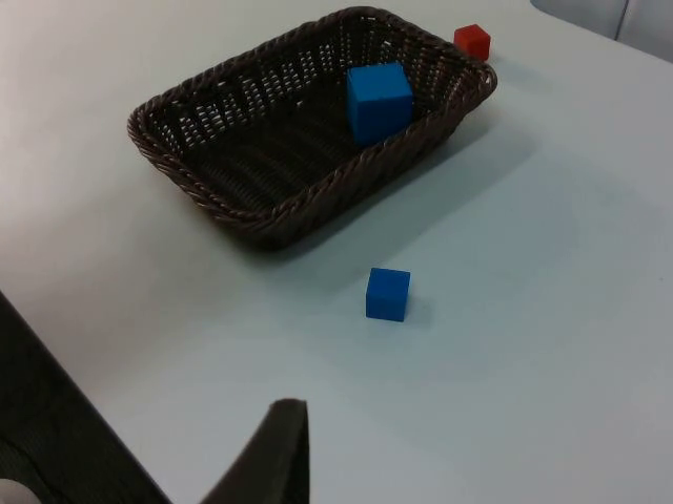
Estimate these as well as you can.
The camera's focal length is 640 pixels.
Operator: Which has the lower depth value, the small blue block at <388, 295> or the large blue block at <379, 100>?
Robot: The small blue block is closer to the camera.
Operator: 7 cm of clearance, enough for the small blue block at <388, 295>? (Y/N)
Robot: Y
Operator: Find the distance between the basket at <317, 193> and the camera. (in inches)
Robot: The depth is 18.9 in.
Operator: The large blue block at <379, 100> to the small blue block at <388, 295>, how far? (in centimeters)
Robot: 18.9 cm
